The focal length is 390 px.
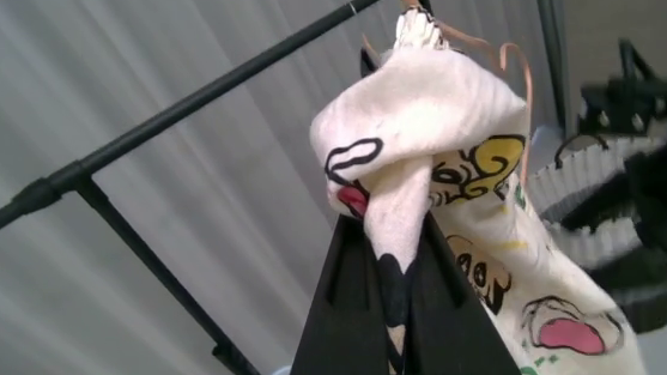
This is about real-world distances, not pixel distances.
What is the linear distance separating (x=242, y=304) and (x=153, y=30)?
2.993 ft

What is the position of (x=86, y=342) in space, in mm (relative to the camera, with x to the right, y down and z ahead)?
(-716, 451, 1131)

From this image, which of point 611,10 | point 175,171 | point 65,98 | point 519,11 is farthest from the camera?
point 519,11

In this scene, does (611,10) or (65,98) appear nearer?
(65,98)

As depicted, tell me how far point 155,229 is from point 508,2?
1757 millimetres

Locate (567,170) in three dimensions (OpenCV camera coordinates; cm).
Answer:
(70.8, -5.0, 114.5)

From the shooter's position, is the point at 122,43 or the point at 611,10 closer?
the point at 122,43

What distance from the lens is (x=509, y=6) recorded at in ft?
5.831

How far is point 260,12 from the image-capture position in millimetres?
1191

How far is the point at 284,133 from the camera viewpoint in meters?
1.309

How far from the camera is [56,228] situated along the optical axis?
1041 mm

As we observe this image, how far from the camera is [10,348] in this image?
1042 millimetres

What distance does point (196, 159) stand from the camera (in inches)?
46.75

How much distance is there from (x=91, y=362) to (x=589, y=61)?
2.177 meters

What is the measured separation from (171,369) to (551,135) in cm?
205.5

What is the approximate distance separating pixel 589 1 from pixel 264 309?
1761mm

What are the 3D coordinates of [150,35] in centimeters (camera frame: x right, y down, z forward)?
(-48.8, -40.6, 106.3)

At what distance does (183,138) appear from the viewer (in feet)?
3.784

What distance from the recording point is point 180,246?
1227 millimetres

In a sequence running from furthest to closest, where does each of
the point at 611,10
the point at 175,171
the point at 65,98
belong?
the point at 611,10 → the point at 175,171 → the point at 65,98

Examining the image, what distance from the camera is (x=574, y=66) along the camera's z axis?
171.1 centimetres

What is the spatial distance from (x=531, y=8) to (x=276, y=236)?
1635mm

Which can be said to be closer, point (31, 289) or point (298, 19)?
point (31, 289)
